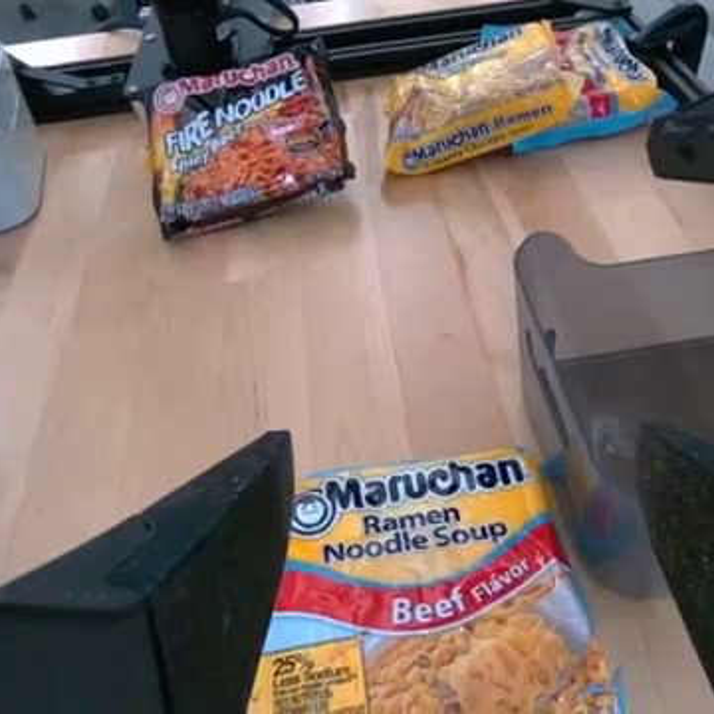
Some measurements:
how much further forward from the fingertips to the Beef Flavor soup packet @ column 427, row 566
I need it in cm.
The Beef Flavor soup packet @ column 427, row 566: 9.6 centimeters.

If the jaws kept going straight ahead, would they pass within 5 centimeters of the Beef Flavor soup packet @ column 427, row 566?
No.

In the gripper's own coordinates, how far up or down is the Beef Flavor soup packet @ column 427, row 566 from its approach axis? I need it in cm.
Move 9.7 centimeters down.

